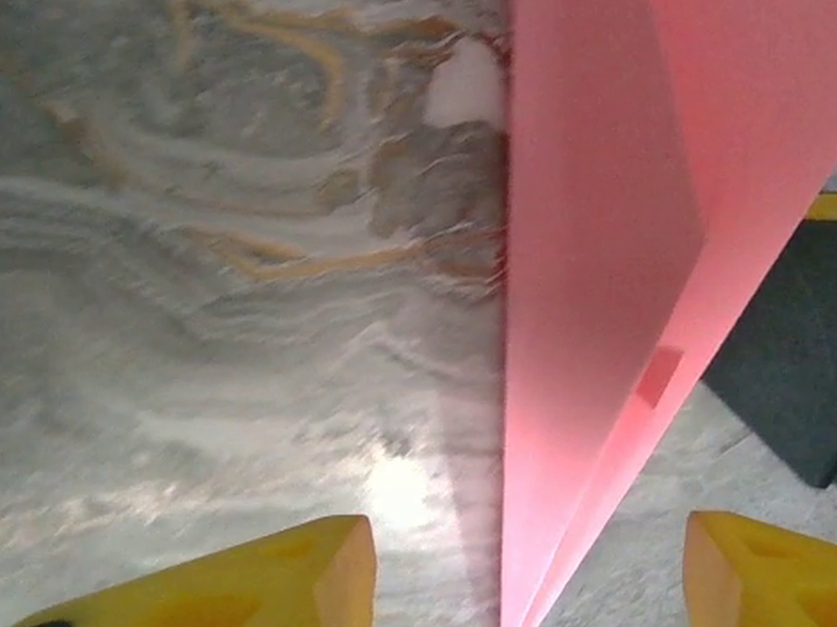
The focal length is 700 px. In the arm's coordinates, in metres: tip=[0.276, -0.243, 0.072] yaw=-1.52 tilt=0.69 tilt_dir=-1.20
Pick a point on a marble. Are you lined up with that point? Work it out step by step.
Marble: pixel (219, 75)
Going straight down, the gripper lands at: (345, 411)
Error right in the image ≈ -0.018 m
Error up in the image ≈ 0.063 m
Image right, in the arm's axes = (cos(yaw), sin(yaw)) = (cos(-1.52), sin(-1.52)) = (0.051, -0.999)
Image up, in the arm's axes = (-sin(yaw), cos(yaw)) = (0.999, 0.051)
Move = error right × image right + error up × image up = -0.018 × (0.051, -0.999) + 0.063 × (0.999, 0.051) = (0.062, 0.021) m
Goal = tip + move = (0.276, -0.243) + (0.062, 0.021) = (0.338, -0.222) m
Distance to move = √(0.062² + 0.021²) = 0.065 m
Lined up (within 0.02 m)? 0.065 ≥ 0.02, so no
